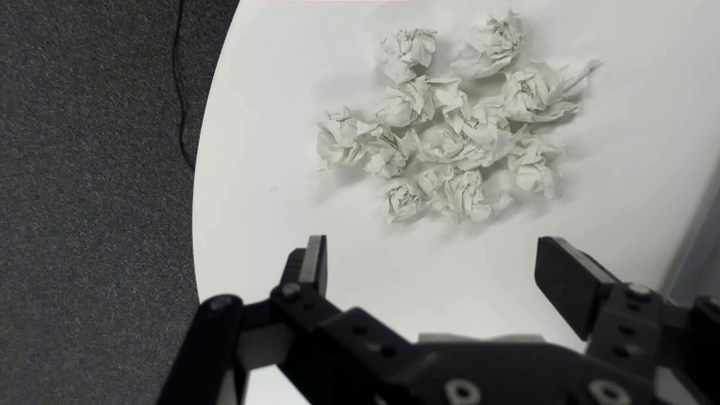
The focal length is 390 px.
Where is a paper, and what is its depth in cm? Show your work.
Pixel: (406, 49)
Edge pixels: (380, 66), (435, 40)
Size in pixels = √((435 - 380)² + (66 - 40)²) = 61 px
Real size ≈ 4.6 cm
Depth = focal length × real size / size in pixels = 390 × 4.6 / 61 = 29.4 cm
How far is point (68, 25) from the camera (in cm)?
109.4
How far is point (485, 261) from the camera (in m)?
0.386
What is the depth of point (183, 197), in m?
1.257
